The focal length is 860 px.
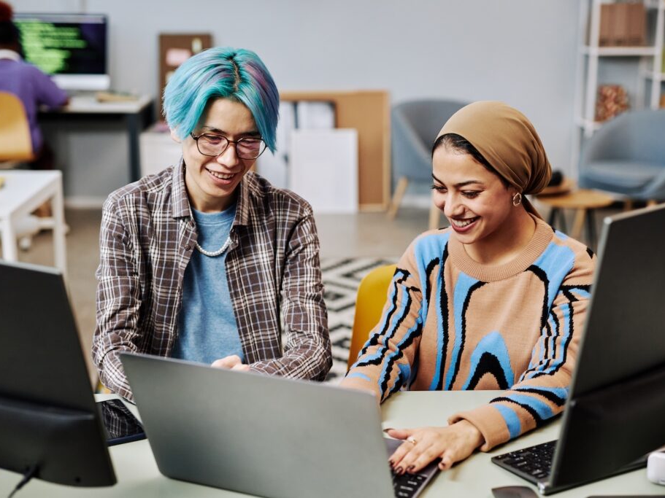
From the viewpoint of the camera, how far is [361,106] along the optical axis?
5920 mm

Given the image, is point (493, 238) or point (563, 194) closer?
point (493, 238)

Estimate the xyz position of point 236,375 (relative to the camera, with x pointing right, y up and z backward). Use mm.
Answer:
(-114, -150, -1025)

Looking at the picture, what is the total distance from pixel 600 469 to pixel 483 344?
60 centimetres

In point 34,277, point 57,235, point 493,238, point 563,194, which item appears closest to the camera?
point 34,277

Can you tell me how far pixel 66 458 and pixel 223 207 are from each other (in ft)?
2.68

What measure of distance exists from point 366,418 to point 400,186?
4770 millimetres

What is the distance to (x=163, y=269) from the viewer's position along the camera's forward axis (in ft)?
5.78

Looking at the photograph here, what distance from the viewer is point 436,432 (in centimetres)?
132

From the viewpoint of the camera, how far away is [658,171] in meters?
4.84

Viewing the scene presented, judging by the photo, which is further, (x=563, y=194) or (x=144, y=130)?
(x=144, y=130)

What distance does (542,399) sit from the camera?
1430 mm

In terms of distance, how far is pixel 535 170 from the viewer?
1.60 m

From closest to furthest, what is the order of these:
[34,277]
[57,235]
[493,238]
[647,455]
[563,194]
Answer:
[34,277] → [647,455] → [493,238] → [57,235] → [563,194]

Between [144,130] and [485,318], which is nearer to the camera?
[485,318]

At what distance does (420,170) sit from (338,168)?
0.84 m

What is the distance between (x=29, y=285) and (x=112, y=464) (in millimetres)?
260

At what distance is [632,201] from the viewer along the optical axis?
5568 millimetres

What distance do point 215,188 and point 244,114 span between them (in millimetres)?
163

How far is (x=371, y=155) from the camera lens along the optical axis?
235 inches

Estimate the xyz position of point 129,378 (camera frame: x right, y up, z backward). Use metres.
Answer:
(-0.26, -0.17, -1.12)

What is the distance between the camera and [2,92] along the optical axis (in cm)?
479

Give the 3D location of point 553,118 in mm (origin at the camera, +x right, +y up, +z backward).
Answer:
(1517, 897, -5946)
